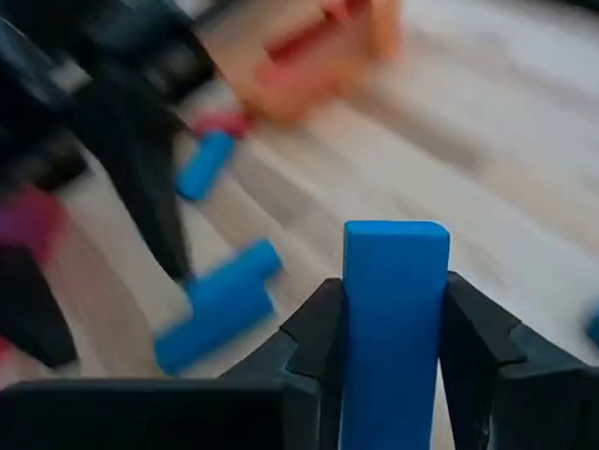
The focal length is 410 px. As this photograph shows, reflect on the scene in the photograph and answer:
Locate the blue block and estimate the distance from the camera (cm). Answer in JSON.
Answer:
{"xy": [394, 319], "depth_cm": 9.4}

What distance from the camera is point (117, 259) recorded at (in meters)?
0.385

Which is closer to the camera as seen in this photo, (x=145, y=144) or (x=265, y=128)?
(x=145, y=144)

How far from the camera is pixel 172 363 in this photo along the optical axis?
0.969 feet

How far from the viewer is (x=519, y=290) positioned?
0.844 ft

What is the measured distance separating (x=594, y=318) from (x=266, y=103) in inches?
12.67

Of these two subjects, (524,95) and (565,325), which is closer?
(565,325)

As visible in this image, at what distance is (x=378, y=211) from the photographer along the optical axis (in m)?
0.325

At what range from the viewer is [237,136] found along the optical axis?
0.426 meters

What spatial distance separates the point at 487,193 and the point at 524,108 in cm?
9.7

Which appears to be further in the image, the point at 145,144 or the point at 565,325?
the point at 565,325

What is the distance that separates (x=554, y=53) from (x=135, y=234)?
430 mm

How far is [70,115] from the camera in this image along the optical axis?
15.6 cm

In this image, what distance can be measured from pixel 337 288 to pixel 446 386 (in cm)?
3.4

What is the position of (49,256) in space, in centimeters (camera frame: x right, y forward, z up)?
(-24.1, 41.3, -3.1)

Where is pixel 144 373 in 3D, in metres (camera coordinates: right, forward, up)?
(-0.116, 0.313, -0.111)

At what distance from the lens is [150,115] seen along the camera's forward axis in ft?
0.560

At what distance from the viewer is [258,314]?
29.9cm
